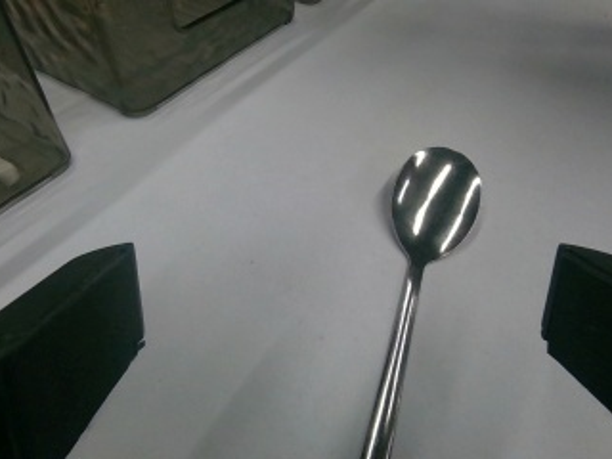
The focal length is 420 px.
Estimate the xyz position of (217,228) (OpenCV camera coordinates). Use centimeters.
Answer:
(-3.6, 0.0, 16.9)

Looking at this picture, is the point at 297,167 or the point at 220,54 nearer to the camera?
the point at 297,167

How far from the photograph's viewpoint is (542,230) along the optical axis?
7.22 inches

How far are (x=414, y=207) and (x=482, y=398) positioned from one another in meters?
0.077

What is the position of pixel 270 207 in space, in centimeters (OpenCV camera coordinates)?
(-1.5, -0.9, 17.9)

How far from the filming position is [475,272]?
166 mm

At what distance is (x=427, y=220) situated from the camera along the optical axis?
0.170m

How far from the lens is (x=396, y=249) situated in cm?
17.0

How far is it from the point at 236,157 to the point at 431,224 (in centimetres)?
9.4

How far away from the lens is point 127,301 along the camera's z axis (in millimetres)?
75

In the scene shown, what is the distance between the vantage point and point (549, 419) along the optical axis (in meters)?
0.131

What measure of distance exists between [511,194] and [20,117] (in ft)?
0.695

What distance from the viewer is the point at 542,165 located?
0.212 meters

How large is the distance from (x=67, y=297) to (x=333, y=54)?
0.805 ft

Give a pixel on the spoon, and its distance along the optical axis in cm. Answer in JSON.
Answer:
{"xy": [435, 201], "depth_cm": 17.4}

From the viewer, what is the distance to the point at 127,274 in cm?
7.5

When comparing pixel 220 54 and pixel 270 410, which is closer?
pixel 270 410

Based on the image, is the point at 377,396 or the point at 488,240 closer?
the point at 377,396
